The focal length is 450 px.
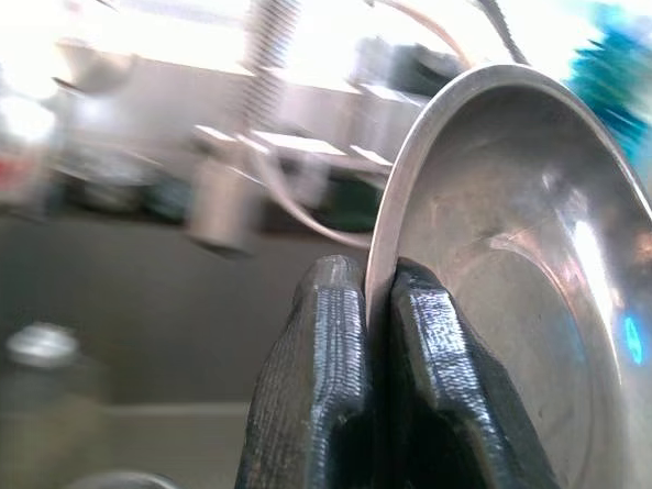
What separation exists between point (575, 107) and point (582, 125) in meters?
0.011

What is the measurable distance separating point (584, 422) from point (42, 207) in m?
0.392

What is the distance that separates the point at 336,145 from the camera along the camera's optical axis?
40.4cm

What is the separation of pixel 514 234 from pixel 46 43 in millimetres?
374

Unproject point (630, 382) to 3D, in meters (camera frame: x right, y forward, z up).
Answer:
(0.129, 0.181, -0.059)

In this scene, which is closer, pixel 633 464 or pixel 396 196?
pixel 396 196

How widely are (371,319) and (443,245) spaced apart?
6.7 centimetres

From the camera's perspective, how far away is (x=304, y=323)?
6.9 cm

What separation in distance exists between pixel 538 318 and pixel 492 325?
0.101 ft

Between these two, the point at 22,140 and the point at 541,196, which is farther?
the point at 22,140

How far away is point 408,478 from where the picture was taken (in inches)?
2.61

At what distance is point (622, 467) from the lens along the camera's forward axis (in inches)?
6.52

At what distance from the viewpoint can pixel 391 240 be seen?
0.278ft

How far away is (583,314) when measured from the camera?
0.185 meters

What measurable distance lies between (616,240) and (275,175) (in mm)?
261

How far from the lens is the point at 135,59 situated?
381 millimetres

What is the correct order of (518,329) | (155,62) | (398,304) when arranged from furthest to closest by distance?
(155,62) > (518,329) > (398,304)

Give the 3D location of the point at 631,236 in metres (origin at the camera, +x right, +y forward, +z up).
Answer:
(0.136, 0.191, 0.003)

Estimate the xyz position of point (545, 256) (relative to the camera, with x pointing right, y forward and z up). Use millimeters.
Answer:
(91, 178, -5)

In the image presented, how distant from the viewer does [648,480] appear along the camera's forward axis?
161 millimetres

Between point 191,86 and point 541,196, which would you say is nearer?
point 541,196

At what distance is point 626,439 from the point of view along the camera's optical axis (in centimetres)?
17.1

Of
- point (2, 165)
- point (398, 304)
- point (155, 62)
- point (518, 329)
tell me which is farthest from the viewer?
point (155, 62)
